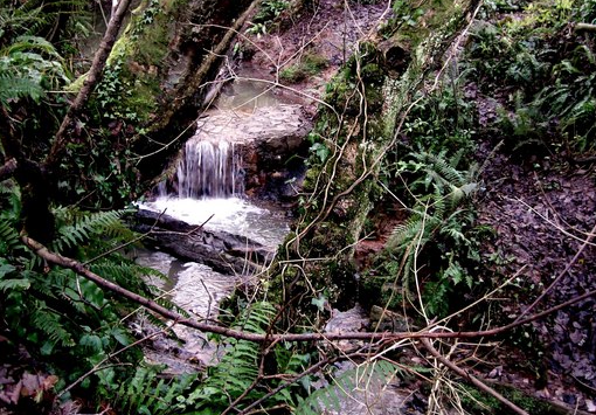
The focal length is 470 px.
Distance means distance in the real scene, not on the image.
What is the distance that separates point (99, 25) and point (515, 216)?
453 inches

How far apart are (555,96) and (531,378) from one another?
471 centimetres

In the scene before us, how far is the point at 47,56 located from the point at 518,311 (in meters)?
5.51

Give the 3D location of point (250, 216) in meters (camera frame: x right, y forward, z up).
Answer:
(-0.85, 8.29, -0.16)

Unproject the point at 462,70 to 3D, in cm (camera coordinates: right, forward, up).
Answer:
(306, 885, 256)

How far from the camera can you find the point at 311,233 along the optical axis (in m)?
3.48

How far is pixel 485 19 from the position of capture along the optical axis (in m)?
10.1

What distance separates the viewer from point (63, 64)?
342cm

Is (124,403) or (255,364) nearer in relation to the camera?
(124,403)

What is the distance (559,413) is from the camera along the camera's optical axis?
476 centimetres

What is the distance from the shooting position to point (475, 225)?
20.6 ft

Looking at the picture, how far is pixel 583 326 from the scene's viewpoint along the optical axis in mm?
5290

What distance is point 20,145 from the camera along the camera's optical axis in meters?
2.01

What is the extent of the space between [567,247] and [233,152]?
5607mm

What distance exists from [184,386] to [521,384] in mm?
3918

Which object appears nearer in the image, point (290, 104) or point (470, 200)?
point (470, 200)

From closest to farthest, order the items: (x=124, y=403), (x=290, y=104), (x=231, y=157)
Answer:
(x=124, y=403), (x=231, y=157), (x=290, y=104)

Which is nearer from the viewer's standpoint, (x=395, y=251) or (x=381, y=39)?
(x=381, y=39)

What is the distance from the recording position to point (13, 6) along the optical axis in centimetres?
403

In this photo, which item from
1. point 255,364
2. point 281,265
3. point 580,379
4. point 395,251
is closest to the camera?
point 255,364

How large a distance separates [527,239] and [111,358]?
5.29 metres

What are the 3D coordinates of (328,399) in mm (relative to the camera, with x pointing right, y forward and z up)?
(168, 2642, -1057)

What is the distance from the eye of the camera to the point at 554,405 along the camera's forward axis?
4.80 m
